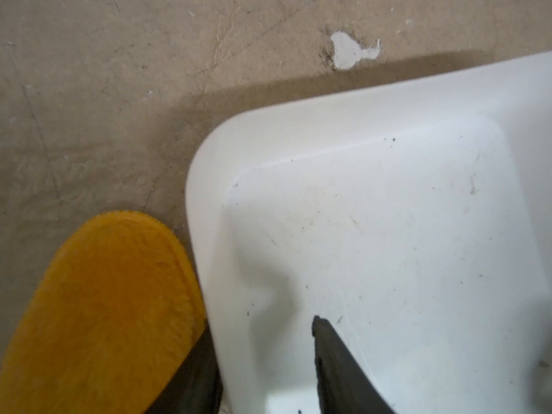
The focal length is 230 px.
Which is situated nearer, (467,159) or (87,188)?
(87,188)

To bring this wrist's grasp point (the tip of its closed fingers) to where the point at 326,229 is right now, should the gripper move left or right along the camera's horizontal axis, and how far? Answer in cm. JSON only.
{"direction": "right", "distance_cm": 2.6}

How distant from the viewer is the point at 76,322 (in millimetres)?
93

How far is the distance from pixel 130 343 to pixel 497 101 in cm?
21.6

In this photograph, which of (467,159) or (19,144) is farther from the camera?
(467,159)

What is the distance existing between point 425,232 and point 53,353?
175mm

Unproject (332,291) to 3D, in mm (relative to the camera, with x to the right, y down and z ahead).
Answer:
(27, 38, 113)

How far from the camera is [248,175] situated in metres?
0.112

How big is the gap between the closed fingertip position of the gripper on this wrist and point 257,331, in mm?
13

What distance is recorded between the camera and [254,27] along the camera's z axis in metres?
0.121

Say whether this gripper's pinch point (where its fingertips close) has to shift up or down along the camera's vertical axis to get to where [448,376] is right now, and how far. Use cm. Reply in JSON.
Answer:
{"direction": "down", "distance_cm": 3.1}

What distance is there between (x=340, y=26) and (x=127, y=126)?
0.124 metres

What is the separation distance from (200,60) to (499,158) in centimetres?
17.3

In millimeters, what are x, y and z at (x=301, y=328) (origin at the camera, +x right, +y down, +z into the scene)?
(12, 53, 109)

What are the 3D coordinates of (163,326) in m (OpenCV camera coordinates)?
(-0.046, 0.046, 0.095)

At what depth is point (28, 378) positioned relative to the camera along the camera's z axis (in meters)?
0.089

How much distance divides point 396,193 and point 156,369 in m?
0.134

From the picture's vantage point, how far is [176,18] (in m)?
0.115

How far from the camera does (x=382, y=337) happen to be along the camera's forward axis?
0.116m

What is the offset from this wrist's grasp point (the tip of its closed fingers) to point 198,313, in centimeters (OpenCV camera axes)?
(-3.1, -0.7, 0.2)

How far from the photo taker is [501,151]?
136mm

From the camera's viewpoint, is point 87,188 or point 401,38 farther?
point 401,38

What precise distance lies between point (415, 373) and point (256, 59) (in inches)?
6.67

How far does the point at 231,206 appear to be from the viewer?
10.9 cm

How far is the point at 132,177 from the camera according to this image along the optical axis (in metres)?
0.107
